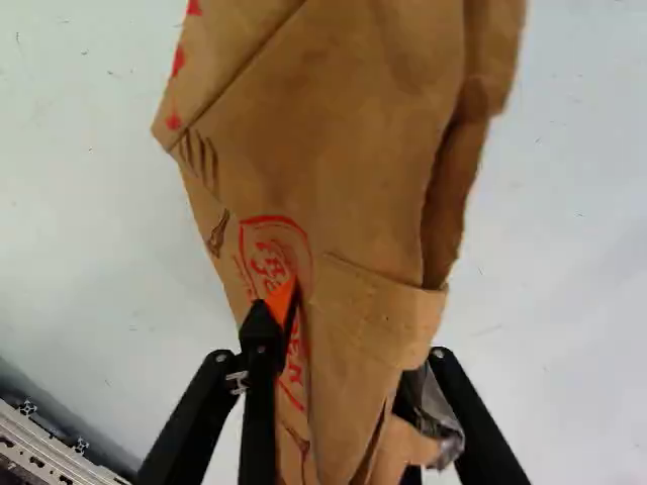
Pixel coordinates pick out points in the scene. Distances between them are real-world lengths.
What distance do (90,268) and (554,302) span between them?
2.521 ft

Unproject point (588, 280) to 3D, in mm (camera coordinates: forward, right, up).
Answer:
(442, 483, -52)

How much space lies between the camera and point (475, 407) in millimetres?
98

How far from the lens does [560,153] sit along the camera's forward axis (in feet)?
1.17

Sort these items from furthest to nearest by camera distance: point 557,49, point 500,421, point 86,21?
point 500,421, point 557,49, point 86,21

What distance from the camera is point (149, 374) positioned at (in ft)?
1.28

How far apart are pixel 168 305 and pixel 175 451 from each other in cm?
33.8

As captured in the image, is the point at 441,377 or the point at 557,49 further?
the point at 557,49

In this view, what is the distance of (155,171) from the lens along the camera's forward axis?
0.31 meters

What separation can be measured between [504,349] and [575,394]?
28.4 cm

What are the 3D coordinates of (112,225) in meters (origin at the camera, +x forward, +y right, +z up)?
(0.319, -0.292, 0.036)

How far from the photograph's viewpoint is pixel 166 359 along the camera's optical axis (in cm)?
38.7

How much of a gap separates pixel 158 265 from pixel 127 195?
9.9 centimetres

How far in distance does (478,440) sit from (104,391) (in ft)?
1.80

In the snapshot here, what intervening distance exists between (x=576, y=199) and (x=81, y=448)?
36.22 inches

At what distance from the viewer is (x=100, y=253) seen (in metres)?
0.33

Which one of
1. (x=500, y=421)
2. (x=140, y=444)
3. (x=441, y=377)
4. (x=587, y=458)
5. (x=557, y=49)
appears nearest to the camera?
(x=441, y=377)

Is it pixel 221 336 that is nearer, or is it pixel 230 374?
pixel 230 374

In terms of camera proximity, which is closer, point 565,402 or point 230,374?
point 230,374

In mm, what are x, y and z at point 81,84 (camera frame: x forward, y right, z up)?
(269, -291, 196)

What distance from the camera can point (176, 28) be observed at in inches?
10.42

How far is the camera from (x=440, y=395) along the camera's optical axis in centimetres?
10.5

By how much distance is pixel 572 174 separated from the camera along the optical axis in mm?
370
